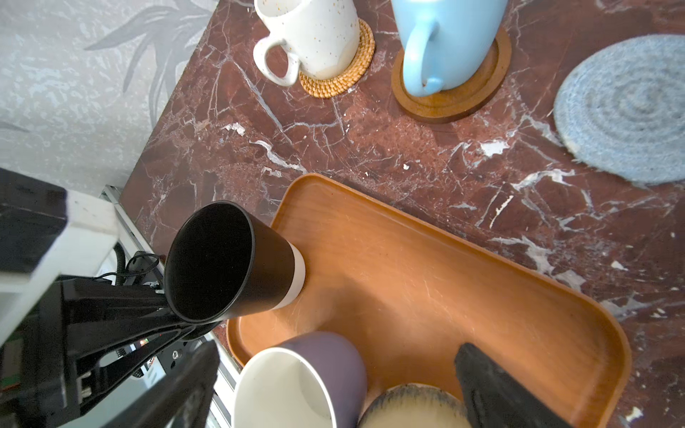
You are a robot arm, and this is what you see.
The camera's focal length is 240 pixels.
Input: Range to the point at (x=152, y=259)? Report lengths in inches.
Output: around 15.5 inches
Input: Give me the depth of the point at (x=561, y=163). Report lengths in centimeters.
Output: around 19.8 centimeters
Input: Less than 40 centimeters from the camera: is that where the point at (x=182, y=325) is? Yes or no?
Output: yes
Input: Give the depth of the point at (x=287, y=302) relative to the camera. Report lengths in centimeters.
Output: around 25.5 centimeters
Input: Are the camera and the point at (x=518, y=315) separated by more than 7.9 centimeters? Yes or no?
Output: yes
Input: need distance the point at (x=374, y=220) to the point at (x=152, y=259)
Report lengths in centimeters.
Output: around 37.1 centimeters
